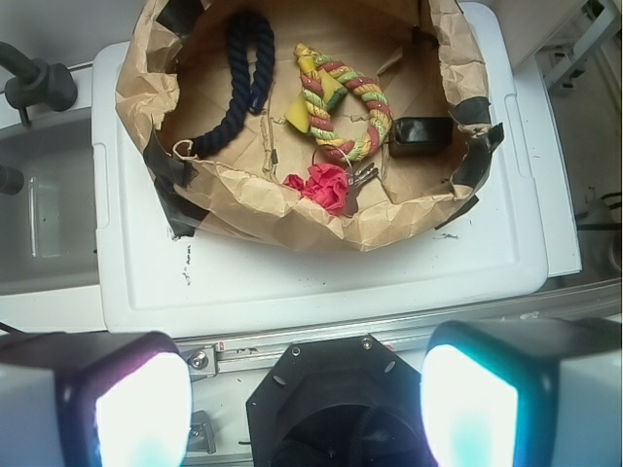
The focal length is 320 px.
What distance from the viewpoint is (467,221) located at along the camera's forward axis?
0.297 meters

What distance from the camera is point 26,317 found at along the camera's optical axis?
316mm

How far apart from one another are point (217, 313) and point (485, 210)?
0.269 metres

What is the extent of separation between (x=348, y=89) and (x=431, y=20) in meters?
0.107

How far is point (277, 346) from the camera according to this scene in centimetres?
29.2

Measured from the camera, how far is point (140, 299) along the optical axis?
0.983ft

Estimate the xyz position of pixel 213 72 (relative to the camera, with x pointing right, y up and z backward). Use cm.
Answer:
(-8.1, 16.2, -30.8)

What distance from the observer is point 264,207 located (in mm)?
192

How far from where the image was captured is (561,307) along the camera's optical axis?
0.293 metres

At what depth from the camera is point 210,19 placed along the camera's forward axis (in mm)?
276

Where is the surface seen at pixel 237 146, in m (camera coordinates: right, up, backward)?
(-0.056, 0.087, -0.302)

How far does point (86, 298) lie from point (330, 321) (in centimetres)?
24.5

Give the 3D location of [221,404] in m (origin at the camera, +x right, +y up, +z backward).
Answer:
(-0.069, -0.154, -0.291)

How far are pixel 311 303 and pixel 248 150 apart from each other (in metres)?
0.154

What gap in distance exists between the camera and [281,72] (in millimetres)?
307

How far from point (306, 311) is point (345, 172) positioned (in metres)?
0.131

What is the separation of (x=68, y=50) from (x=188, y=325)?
31.0cm

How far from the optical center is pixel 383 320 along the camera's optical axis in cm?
29.2
